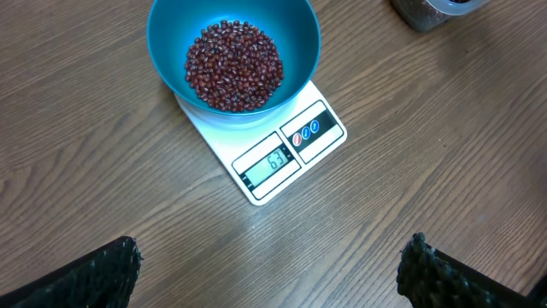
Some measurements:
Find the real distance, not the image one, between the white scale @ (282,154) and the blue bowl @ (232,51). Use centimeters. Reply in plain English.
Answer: A straight line from the white scale @ (282,154) to the blue bowl @ (232,51) would be 13.2 centimeters long.
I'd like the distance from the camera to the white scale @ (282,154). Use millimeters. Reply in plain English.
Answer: From the viewpoint of this photo, the white scale @ (282,154) is 334 millimeters away.
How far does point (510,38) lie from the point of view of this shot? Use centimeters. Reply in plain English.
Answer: In camera coordinates, point (510,38) has a depth of 44.3 centimeters.
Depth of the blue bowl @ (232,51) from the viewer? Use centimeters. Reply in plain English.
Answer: The distance between the lens and the blue bowl @ (232,51) is 31.8 centimeters.
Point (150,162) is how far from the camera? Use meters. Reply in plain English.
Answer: Looking through the camera, point (150,162) is about 0.328 meters away.
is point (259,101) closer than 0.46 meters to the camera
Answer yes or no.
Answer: Yes.
